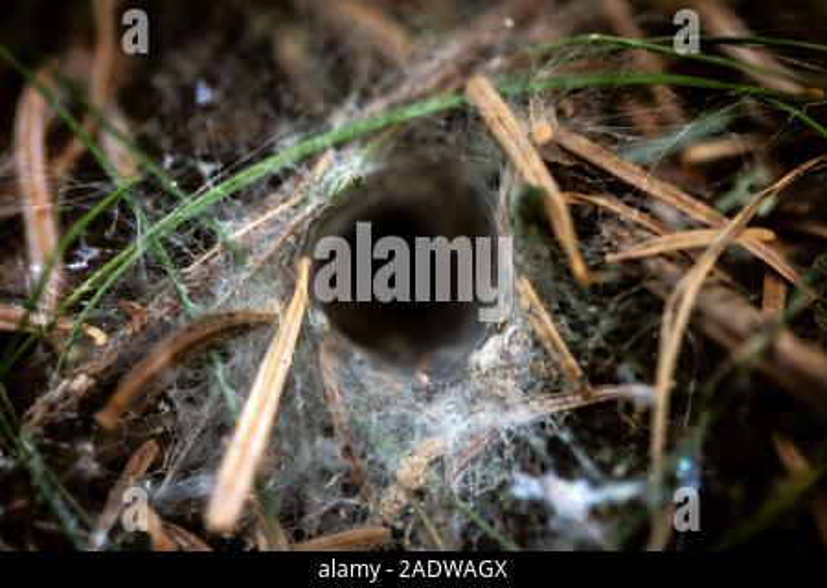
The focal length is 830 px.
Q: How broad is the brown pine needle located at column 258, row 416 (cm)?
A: 0.2 centimetres
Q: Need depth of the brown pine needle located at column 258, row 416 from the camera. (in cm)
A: 5.1 centimetres
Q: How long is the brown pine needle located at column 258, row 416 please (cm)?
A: 1.7 centimetres
